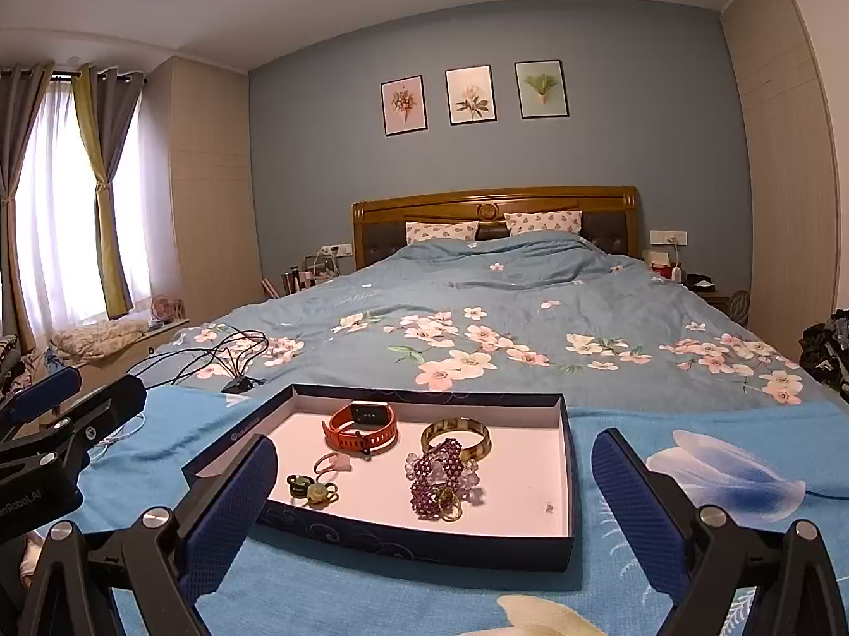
> Estimate the offset from the camera to the orange watch in mm, expressed along x right, y down, z forward.
(-60, 86, 379)
